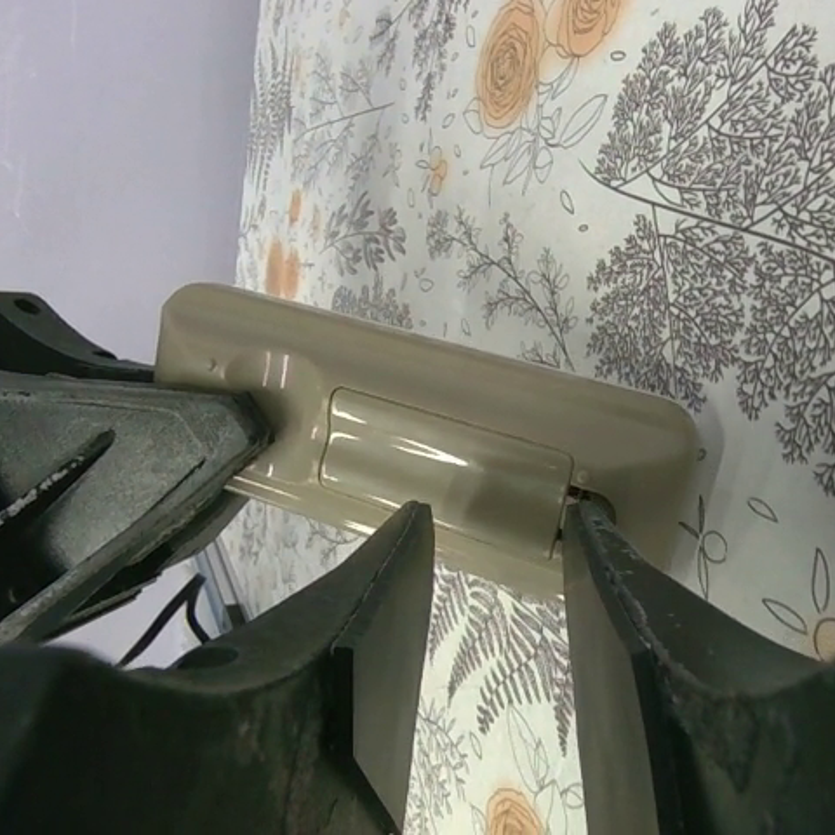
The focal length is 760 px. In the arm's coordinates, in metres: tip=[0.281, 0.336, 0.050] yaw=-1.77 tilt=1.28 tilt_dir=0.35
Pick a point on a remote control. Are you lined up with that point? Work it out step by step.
Remote control: pixel (449, 444)
Spot straight below the gripper: (502, 518)
Error right in the image ~ -0.006 m
Error up in the image ~ 0.015 m
Image right, in the arm's axes = (cos(yaw), sin(yaw)) = (cos(-1.77), sin(-1.77)) = (-0.198, -0.980)
Image up, in the arm's axes = (-sin(yaw), cos(yaw)) = (0.980, -0.198)
Move = error right * image right + error up * image up = -0.006 * (-0.198, -0.980) + 0.015 * (0.980, -0.198) = (0.016, 0.003) m
New position = tip + move = (0.281, 0.336) + (0.016, 0.003) = (0.297, 0.339) m
Length of the move = sqrt(0.016**2 + 0.003**2) = 0.016 m
Lined up (within 0.02 m)? 0.016 < 0.02, so yes
